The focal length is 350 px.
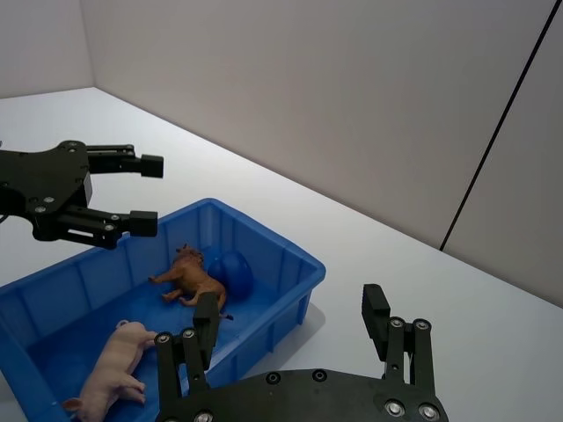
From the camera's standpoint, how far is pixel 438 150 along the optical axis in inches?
18.32

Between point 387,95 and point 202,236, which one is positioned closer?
point 202,236

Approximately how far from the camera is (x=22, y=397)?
217 mm

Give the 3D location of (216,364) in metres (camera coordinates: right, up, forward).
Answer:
(-0.045, -0.109, 0.246)

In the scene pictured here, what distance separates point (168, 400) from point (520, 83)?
458 millimetres

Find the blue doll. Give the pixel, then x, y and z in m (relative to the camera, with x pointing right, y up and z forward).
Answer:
(233, 272), at (-0.049, -0.065, 0.372)

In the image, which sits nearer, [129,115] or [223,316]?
[223,316]

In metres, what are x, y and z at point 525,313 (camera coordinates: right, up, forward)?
(0.299, -0.124, 0.416)

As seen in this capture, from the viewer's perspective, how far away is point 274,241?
1.212 feet

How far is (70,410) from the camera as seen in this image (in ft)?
0.816

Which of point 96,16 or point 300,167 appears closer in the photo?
point 300,167

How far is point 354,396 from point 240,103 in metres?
0.622

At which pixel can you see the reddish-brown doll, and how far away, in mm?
(194, 280), 371 mm

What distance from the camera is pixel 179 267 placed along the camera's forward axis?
379 millimetres

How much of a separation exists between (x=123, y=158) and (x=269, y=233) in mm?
164

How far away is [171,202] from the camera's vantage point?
21.28 inches

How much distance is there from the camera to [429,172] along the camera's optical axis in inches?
19.04

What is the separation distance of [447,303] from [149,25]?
76.9 cm

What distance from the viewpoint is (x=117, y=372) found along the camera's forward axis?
276mm
